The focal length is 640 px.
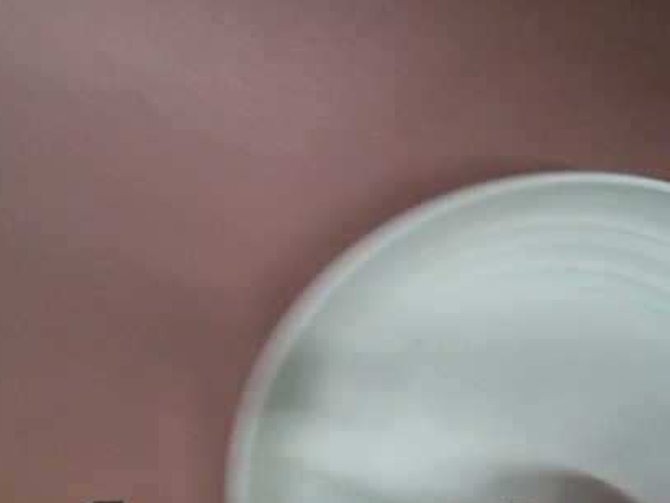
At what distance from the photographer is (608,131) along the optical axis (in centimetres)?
21.9

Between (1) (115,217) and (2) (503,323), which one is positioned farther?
(1) (115,217)

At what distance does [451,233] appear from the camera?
0.704ft

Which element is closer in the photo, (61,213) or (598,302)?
(598,302)

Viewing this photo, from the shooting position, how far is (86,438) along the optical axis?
24.9 cm

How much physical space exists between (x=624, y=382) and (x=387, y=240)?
0.326ft

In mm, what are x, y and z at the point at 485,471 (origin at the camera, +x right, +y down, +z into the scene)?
(55, 81, 226)

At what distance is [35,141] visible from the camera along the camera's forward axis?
0.806 feet

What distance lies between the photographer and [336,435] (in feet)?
0.753

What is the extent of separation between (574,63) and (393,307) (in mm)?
105

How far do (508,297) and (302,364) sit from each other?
0.250ft

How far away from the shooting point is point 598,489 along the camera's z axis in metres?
0.221

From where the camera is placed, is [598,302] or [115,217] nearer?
[598,302]

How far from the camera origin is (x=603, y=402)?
0.719ft

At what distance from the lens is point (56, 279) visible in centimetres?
24.7

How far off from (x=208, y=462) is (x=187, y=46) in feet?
0.512

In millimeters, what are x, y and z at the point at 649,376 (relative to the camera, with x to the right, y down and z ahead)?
(111, 44, 216)

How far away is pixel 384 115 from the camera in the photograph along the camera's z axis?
22.9 centimetres

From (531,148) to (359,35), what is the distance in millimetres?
73

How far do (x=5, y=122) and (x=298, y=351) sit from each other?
143 millimetres

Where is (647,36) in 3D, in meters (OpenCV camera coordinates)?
(0.107, -0.073, 0.216)
